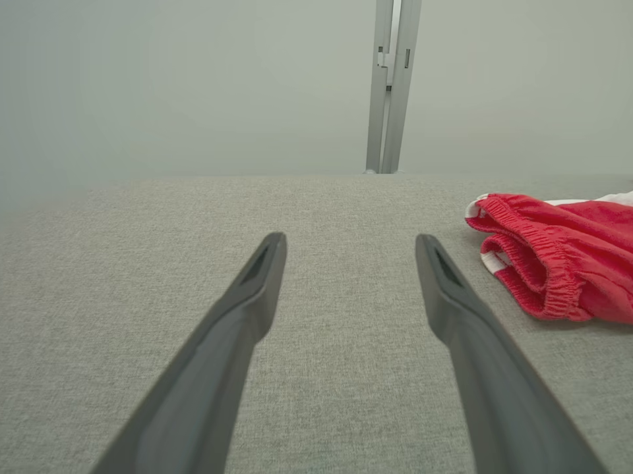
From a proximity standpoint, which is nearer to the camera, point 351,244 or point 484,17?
point 351,244

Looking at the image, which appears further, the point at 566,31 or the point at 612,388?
the point at 566,31

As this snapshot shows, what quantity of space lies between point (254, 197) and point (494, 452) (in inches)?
13.92

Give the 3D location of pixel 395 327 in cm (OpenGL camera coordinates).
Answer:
(5.5, -6.3, -22.1)

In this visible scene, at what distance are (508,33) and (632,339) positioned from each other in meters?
0.63

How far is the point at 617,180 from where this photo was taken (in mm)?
432

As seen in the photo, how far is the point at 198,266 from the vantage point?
10.91 inches

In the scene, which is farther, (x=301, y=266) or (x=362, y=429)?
(x=301, y=266)

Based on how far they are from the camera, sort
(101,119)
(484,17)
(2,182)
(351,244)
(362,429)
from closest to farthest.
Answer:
(362,429)
(351,244)
(484,17)
(101,119)
(2,182)

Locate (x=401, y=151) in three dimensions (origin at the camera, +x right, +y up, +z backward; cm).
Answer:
(19.8, 20.1, -72.9)

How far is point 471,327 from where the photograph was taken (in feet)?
0.24

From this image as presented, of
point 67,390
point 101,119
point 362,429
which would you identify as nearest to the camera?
point 362,429

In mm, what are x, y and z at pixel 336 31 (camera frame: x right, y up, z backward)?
(39, 397, -598)

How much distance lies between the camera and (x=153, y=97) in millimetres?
667

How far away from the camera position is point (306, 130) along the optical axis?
70.9 cm

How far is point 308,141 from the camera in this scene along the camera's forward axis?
72.4cm

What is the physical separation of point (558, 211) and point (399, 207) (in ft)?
0.50

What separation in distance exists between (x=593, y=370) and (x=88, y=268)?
0.39 meters

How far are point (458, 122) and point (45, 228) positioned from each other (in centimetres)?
73.6

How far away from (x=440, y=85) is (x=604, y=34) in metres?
0.35

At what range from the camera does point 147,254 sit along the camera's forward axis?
0.29 meters

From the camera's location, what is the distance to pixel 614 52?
60.1cm

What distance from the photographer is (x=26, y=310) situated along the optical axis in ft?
0.82
